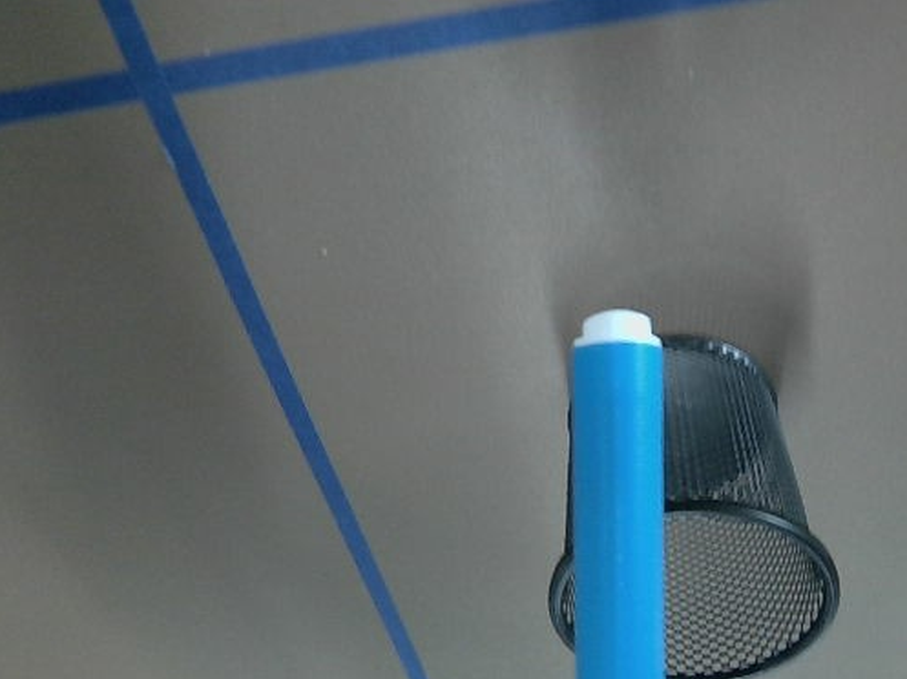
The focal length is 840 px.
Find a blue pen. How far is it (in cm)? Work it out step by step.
Pixel: (615, 422)
Edges: (576, 593), (661, 591)
Apparent size = sqrt((661 - 576)^2 + (593 - 591)^2) = 85 px
True size: about 1.3 cm
Distance from the camera = focal length * true size / apparent size = 840 * 1.3 / 85 = 12.8 cm
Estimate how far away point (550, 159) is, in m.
0.274
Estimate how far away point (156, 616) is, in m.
0.435
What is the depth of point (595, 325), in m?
0.121
